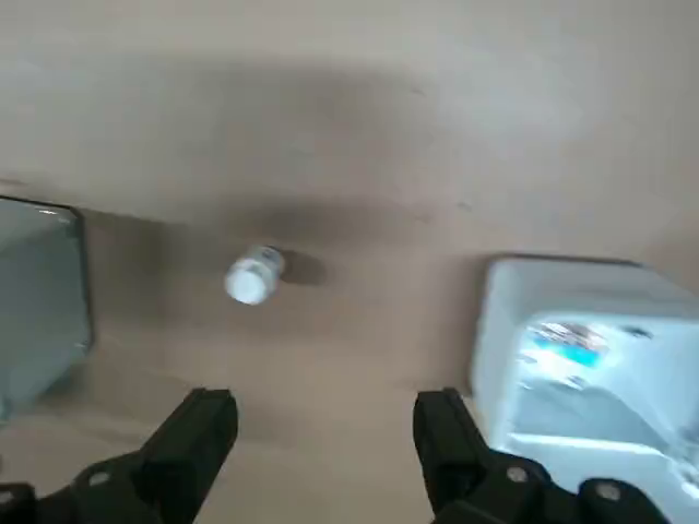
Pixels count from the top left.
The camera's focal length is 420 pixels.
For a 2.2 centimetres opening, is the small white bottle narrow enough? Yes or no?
No

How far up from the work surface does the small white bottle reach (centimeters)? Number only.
6.0

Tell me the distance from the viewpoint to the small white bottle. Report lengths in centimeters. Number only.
33.9

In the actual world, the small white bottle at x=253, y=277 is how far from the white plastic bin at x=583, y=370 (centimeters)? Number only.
31.4

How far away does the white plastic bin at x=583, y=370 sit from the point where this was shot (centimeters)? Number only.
39.4

